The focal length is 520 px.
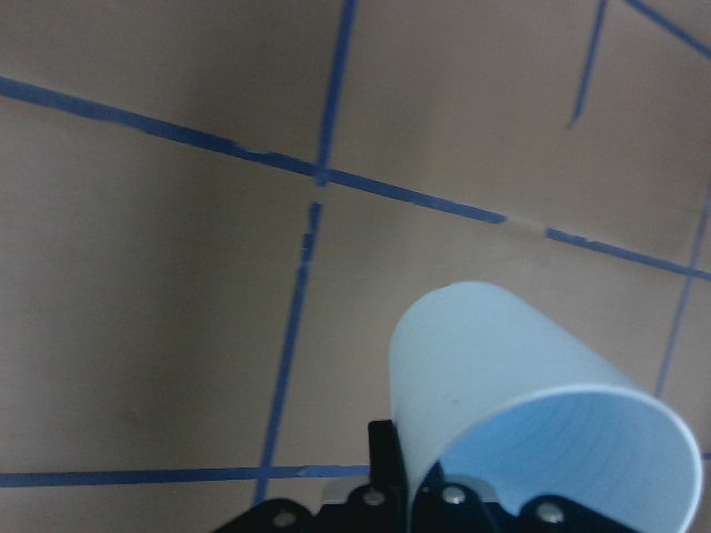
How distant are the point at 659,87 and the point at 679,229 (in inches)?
5.08

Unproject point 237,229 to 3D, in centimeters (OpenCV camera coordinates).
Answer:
(-8.0, -2.6, 34.2)

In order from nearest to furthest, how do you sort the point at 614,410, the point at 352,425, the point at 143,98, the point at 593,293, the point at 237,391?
the point at 614,410
the point at 143,98
the point at 237,391
the point at 352,425
the point at 593,293

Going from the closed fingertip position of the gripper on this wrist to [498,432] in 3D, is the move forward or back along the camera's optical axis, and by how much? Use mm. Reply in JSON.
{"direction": "forward", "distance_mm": 29}

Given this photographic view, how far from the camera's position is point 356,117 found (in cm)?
35.1

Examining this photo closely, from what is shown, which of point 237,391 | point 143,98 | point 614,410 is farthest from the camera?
point 237,391

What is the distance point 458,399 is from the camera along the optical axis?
0.127 metres

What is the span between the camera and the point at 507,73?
37.9 centimetres

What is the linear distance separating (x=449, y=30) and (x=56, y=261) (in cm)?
29.8

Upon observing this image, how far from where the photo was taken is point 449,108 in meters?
0.370

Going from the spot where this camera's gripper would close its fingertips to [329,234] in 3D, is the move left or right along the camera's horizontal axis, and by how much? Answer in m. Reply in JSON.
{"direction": "left", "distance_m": 0.033}

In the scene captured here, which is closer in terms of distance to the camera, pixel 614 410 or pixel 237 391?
pixel 614 410

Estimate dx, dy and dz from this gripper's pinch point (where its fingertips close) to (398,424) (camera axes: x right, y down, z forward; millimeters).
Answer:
(-1, -12, -12)

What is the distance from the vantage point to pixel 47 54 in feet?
0.942

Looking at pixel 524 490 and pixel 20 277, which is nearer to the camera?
pixel 524 490

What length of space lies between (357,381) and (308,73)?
224 mm

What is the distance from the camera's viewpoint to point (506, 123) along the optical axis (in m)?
0.388

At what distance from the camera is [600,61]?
1.321ft

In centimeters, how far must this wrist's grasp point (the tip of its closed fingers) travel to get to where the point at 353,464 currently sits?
27.0

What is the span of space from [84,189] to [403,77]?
0.714 ft

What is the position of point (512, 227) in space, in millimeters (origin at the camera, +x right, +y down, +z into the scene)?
(122, -33, 409)

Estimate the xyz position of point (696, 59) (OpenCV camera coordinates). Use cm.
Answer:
(28.5, -17.7, 43.3)

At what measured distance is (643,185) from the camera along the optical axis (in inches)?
17.45

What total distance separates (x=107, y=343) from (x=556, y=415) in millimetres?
277

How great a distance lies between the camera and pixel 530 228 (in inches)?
16.32

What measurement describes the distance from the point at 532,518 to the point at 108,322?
11.74 inches

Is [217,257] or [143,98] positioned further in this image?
[217,257]
